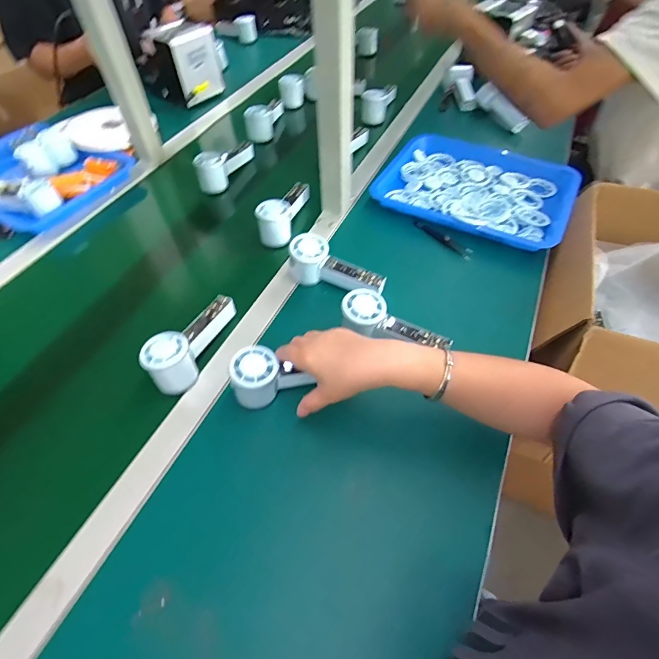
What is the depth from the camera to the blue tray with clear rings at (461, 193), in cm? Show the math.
Opposite edges: (384, 171), (570, 216)
Physical size across the view ≈ 35.6 cm
Apparent size = √((570 - 384)² + (216 - 171)²) = 191 px
Focal length ≈ 410 px
Distance from the camera = focal length · physical size / apparent size = 410 · 35.6 / 191 = 76.4 cm
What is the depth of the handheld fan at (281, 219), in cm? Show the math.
Opposite edges: (297, 182), (268, 248)
Physical size across the view ≈ 12.6 cm
Apparent size = √((297 - 268)² + (248 - 182)²) = 72 px
Distance from the camera = focal length · physical size / apparent size = 410 · 12.6 / 72 = 71.8 cm
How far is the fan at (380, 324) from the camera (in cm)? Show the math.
Opposite edges: (341, 301), (450, 348)
Physical size across the view ≈ 15.8 cm
Apparent size = √((450 - 341)² + (348 - 301)²) = 119 px
Distance from the camera = focal length · physical size / apparent size = 410 · 15.8 / 119 = 54.4 cm
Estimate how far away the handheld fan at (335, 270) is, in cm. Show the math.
Opposite edges: (289, 265), (385, 277)
Physical size across the view ≈ 14.6 cm
Apparent size = √((385 - 289)² + (277 - 265)²) = 97 px
Distance from the camera = focal length · physical size / apparent size = 410 · 14.6 / 97 = 61.7 cm
